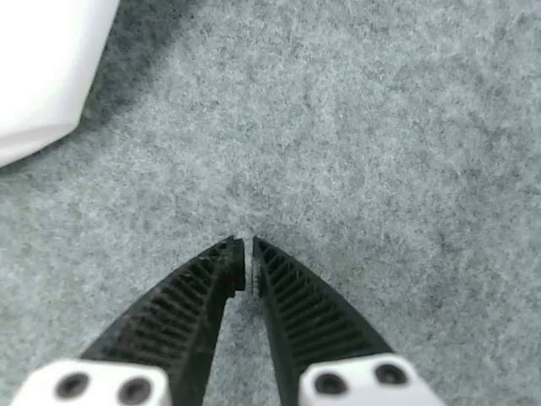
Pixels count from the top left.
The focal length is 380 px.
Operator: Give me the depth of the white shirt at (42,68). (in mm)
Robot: 121
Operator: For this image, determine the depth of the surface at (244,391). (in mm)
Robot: 134
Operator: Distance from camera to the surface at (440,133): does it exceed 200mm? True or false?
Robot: False.
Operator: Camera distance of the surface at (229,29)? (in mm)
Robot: 139
